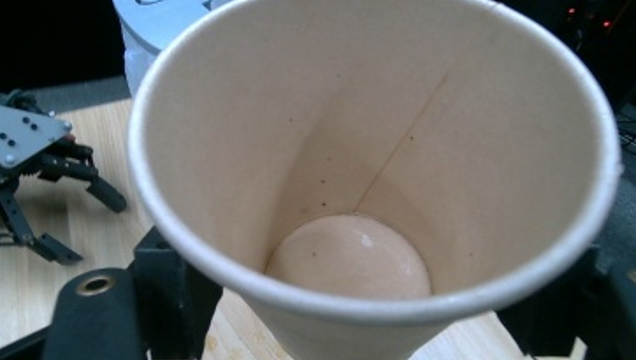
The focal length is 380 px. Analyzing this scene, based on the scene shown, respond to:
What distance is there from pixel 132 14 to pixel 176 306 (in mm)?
169

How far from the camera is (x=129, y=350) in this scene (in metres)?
0.050

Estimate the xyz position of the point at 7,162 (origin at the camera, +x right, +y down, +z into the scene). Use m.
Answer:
(-0.228, -0.013, 0.275)

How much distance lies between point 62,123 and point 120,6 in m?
0.168

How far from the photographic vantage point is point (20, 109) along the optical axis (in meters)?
0.311

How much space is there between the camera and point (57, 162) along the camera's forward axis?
347 millimetres

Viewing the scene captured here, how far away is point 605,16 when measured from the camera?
5.324 ft

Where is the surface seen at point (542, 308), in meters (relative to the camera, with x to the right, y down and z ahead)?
(0.040, 0.023, 0.068)

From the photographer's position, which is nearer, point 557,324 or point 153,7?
point 557,324

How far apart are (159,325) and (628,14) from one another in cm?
216.2

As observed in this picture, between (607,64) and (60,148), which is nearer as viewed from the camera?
(60,148)

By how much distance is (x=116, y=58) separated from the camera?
133.1cm

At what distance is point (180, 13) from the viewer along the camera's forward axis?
18.2cm

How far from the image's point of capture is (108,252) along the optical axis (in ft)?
1.197

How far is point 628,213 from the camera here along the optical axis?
4.606 feet

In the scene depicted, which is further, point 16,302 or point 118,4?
point 16,302

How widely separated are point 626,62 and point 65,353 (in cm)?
191.6
